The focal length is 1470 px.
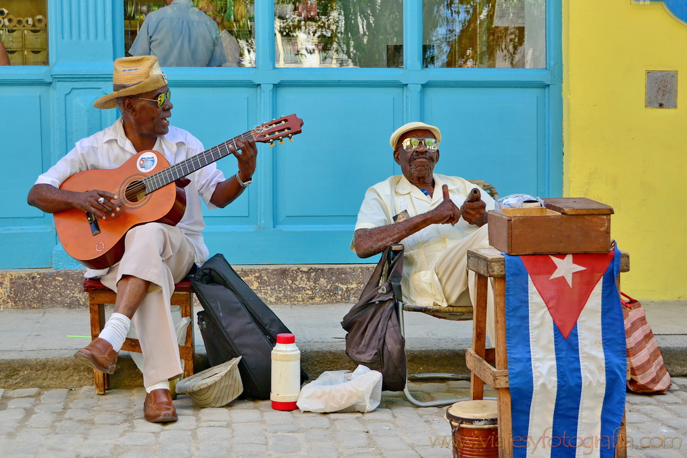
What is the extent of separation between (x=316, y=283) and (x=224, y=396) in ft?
10.6

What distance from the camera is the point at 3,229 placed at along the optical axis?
9.93 meters

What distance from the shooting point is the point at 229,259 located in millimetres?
10211

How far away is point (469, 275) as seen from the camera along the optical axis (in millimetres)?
6711

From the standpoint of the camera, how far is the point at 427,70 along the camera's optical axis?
10.4m

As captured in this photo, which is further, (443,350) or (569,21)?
(569,21)

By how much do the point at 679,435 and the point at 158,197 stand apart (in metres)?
2.66

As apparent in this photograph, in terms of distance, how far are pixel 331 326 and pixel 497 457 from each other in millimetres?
3781

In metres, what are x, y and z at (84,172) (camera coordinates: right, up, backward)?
(-1.29, 0.28, -7.30)

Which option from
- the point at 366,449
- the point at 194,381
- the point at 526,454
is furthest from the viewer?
the point at 194,381

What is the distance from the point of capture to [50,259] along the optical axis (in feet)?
32.6

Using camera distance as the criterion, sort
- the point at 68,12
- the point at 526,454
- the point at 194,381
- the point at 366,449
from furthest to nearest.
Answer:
the point at 68,12, the point at 194,381, the point at 366,449, the point at 526,454

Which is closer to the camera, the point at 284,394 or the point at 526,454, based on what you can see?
the point at 526,454

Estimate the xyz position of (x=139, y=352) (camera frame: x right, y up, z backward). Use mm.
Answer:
(-986, -596, -7094)

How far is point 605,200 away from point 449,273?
137 inches

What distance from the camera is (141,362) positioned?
728 centimetres

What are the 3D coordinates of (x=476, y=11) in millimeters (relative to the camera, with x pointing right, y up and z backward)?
(992, 1620, -10953)

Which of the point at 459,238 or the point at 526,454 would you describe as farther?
the point at 459,238

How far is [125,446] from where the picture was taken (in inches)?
231

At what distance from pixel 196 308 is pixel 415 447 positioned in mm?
4320

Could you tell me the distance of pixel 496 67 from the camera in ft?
35.6

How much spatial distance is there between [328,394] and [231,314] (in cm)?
69

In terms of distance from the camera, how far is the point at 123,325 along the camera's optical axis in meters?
6.40
